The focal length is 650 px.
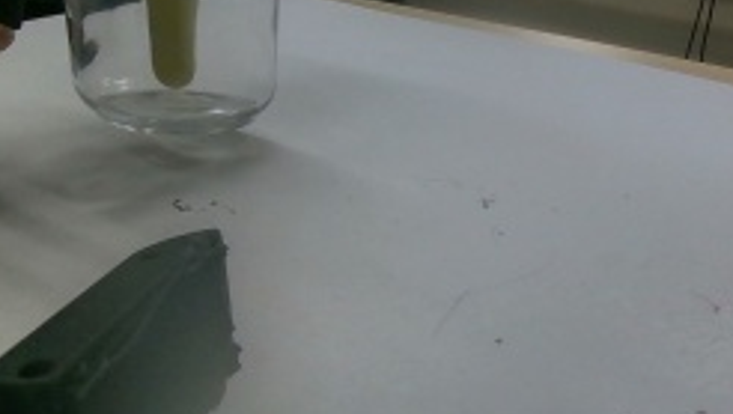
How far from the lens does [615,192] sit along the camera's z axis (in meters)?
0.28

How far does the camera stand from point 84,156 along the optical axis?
0.34 metres

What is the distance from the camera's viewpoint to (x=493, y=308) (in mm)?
215

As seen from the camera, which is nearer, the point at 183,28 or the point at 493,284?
the point at 493,284

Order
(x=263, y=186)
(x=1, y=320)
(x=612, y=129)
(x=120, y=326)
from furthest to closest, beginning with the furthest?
(x=612, y=129), (x=263, y=186), (x=1, y=320), (x=120, y=326)

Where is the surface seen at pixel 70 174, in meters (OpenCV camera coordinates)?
(-0.136, -0.015, 0.322)

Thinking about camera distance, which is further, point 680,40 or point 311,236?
point 680,40

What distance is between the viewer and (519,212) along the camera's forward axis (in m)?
0.27

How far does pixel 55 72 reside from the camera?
45.2cm

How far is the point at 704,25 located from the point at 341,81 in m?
1.26

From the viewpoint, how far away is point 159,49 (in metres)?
0.28

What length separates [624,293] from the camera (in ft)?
0.70

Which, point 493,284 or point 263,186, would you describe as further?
point 263,186

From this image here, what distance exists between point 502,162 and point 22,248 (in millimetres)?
203

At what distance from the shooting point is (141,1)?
0.27m

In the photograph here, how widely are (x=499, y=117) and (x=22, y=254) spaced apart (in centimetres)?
23.2

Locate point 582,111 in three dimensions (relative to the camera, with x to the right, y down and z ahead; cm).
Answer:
(12.2, -5.4, 35.5)

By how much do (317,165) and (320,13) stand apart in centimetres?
28.6

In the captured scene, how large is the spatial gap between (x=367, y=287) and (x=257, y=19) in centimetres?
13.3

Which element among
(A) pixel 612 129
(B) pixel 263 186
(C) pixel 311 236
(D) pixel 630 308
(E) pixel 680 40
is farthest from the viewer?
(E) pixel 680 40

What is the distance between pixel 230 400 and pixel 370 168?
0.14m

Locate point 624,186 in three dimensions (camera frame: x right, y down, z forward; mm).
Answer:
(116, -9, 280)

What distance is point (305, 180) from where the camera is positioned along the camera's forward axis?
302 millimetres
